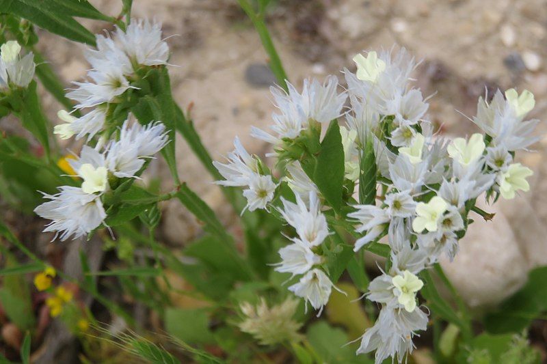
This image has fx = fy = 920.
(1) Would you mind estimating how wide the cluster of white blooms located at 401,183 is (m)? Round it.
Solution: 0.12 meters
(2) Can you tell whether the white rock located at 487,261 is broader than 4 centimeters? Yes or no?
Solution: Yes
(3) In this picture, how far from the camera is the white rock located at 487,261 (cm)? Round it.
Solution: 56 centimeters
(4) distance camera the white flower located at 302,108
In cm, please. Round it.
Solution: 36 centimeters
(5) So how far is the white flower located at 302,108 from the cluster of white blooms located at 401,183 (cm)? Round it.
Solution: 5 centimeters
